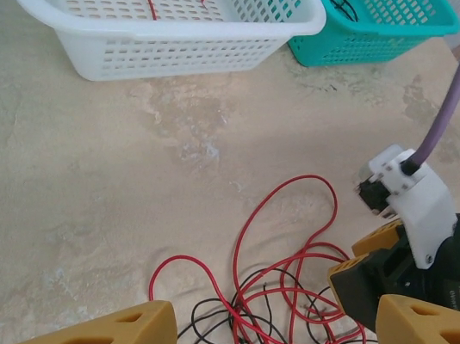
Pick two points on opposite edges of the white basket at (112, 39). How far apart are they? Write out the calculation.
Real size ≈ 22.0 cm
Edge pixels: (57, 33), (316, 33)
Size in pixels = 316 − 57 = 259 px
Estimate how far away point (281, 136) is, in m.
0.39
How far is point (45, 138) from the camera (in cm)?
27.9
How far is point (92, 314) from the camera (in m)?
0.24
